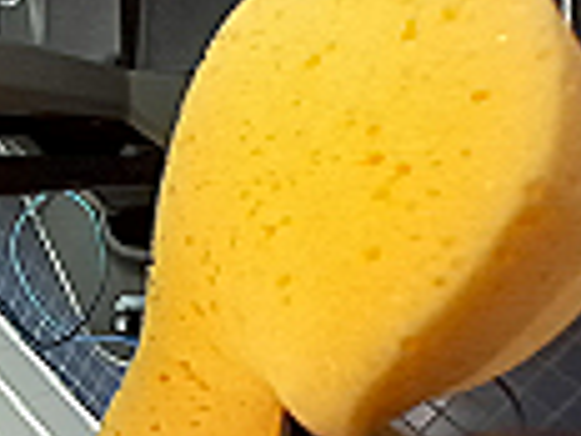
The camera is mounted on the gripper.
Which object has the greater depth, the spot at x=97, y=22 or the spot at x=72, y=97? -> The spot at x=97, y=22 lies farther out.
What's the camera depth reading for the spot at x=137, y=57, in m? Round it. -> The spot at x=137, y=57 sits about 0.51 m away.
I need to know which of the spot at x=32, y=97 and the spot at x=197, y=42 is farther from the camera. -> It's the spot at x=197, y=42.
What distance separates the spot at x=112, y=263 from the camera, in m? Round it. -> About 0.50 m.
